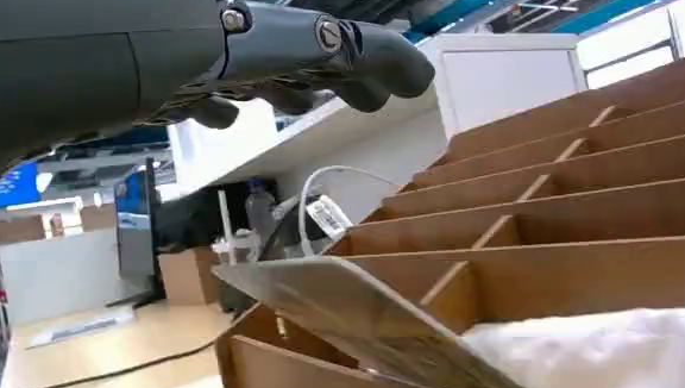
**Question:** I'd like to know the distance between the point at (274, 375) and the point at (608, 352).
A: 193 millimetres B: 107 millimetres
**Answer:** B

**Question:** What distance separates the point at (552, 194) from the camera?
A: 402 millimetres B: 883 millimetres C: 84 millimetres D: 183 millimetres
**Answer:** D

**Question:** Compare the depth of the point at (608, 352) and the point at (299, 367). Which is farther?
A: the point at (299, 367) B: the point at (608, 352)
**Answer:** A

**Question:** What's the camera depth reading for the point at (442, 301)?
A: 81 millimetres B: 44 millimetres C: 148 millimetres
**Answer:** C

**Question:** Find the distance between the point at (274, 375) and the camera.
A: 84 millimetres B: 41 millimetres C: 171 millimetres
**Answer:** C

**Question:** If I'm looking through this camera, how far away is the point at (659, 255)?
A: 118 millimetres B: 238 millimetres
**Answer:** A

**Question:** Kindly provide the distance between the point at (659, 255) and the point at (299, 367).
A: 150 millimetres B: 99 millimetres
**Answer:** B

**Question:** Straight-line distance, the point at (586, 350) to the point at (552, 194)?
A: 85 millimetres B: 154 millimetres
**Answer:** A

